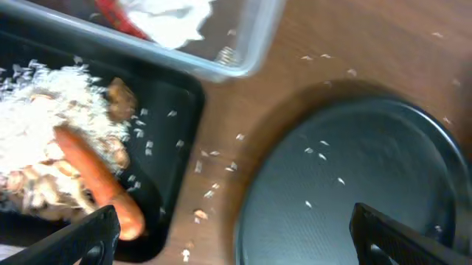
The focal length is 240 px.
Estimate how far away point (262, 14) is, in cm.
19.5
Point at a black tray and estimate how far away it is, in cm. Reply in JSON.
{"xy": [181, 140], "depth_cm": 26.8}
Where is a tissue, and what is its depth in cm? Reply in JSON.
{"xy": [166, 15], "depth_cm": 23.9}
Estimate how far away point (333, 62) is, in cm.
31.4
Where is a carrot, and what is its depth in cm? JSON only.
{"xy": [100, 195], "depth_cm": 22.8}
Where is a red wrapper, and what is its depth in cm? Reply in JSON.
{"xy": [119, 15], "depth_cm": 24.5}
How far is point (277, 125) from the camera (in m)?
0.296
